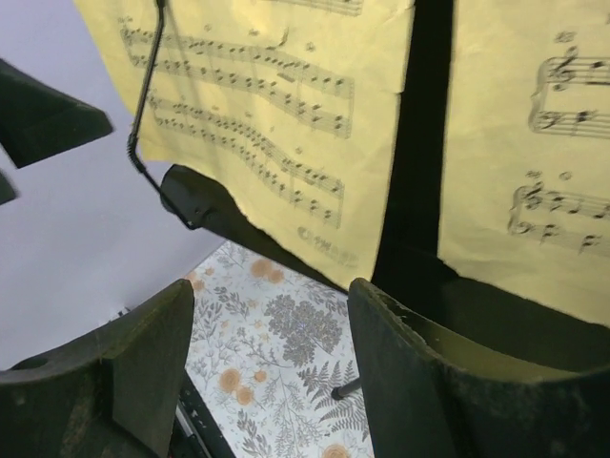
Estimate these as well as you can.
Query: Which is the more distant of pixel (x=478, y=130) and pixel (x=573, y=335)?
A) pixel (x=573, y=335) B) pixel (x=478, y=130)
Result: A
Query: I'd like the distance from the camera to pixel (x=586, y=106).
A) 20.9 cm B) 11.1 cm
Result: B
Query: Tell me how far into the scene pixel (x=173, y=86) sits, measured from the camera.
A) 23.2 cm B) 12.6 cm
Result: A
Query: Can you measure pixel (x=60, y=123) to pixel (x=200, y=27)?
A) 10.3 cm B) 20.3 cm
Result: A
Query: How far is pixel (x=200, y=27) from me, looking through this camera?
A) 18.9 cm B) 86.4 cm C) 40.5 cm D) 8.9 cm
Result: A
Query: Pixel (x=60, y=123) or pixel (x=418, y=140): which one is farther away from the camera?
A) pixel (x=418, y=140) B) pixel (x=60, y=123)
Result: B
